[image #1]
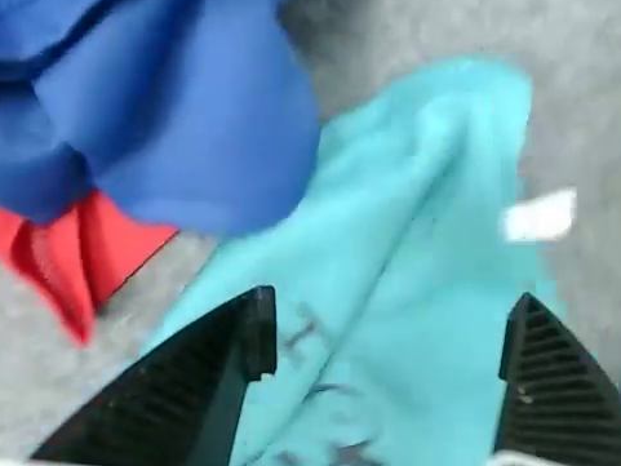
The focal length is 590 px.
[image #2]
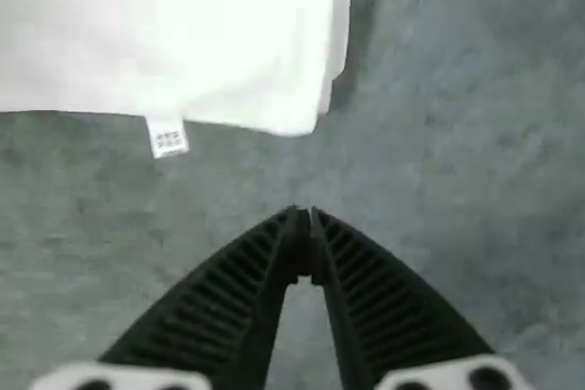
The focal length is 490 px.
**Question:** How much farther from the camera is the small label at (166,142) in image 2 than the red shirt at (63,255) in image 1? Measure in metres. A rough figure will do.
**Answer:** 0.04 m

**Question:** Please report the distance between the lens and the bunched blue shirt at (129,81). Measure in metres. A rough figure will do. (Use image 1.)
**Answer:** around 0.14 m

